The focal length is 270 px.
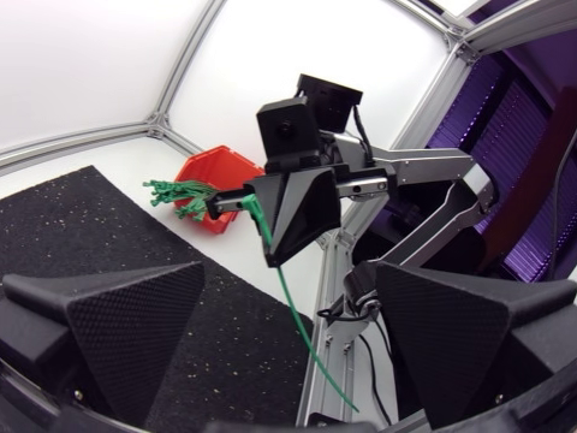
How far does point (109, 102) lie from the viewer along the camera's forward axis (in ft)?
1.90

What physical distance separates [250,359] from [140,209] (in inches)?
13.96

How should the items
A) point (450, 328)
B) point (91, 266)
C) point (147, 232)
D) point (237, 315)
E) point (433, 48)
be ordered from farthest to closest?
point (433, 48)
point (147, 232)
point (237, 315)
point (91, 266)
point (450, 328)

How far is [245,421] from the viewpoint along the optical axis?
278 mm

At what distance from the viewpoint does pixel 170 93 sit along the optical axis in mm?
766

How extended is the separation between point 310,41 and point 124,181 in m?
0.62

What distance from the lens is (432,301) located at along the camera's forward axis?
6.7 centimetres

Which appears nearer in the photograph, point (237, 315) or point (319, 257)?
point (237, 315)

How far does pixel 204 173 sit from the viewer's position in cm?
66.7

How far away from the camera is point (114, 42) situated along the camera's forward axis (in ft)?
1.49

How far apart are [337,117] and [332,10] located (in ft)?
1.99

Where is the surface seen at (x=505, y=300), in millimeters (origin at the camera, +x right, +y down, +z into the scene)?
(43, 18, 40)

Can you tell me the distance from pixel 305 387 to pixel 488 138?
2.59 m

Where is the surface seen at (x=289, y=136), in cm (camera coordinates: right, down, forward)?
(0.0, -6.6, 21.9)

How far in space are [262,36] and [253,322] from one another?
75.1cm

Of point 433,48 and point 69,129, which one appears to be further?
point 433,48

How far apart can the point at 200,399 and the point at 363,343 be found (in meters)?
0.37

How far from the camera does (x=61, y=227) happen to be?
0.34 m

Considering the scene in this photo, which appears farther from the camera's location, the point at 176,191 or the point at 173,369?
the point at 176,191

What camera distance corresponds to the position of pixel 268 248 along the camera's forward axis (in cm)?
14.8

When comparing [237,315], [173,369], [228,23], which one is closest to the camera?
[173,369]

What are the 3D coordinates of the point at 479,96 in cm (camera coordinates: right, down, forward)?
(182.4, -110.0, 194.4)

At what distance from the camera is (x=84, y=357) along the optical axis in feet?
0.12
